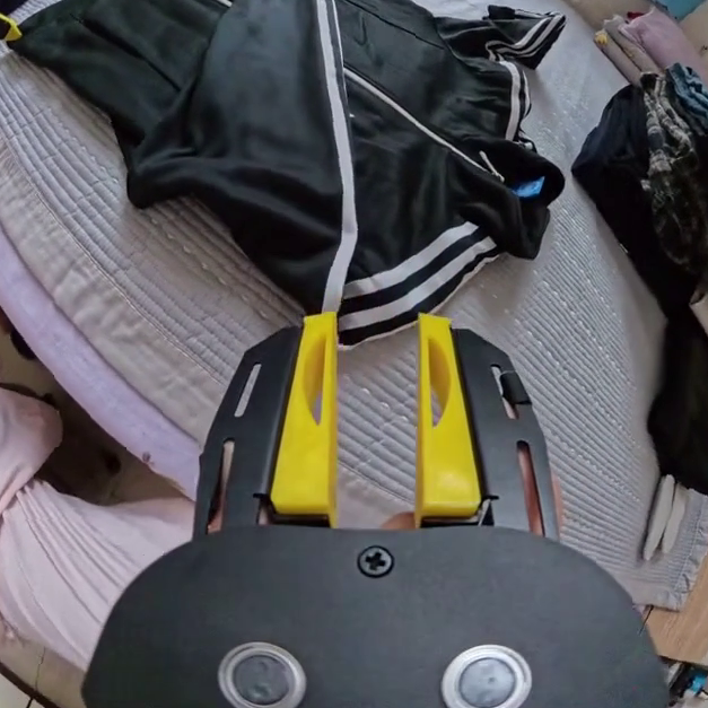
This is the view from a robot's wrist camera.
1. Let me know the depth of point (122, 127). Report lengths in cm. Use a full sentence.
Relative to the camera, point (122, 127) sits at a depth of 17.1 centimetres.
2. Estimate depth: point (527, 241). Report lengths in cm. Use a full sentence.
The z-distance from the camera to point (527, 241) is 23.1 centimetres.
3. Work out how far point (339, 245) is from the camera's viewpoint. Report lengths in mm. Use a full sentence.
The z-distance from the camera to point (339, 245) is 202 millimetres.
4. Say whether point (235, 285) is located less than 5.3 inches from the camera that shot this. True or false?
false
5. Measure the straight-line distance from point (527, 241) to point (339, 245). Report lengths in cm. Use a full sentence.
The segment joining point (527, 241) and point (339, 245) has a length of 16.2 centimetres.
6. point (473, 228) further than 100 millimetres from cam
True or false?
true
